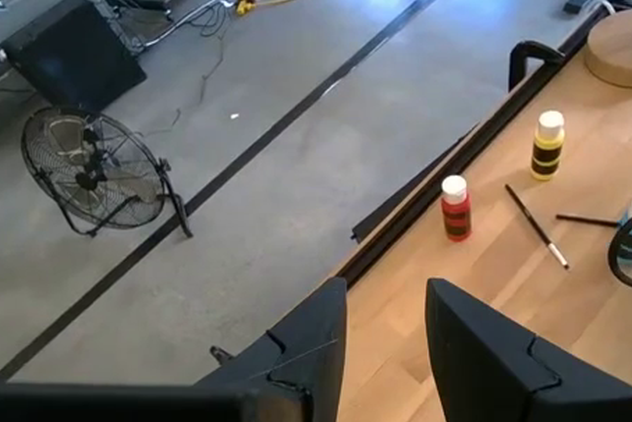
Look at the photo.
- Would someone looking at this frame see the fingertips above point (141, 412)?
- yes
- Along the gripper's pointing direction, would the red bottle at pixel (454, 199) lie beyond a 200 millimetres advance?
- yes
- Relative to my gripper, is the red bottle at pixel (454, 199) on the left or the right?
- right
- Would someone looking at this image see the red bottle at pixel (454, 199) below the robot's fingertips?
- no
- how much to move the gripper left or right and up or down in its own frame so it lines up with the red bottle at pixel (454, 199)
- 117 millimetres right, 100 millimetres down
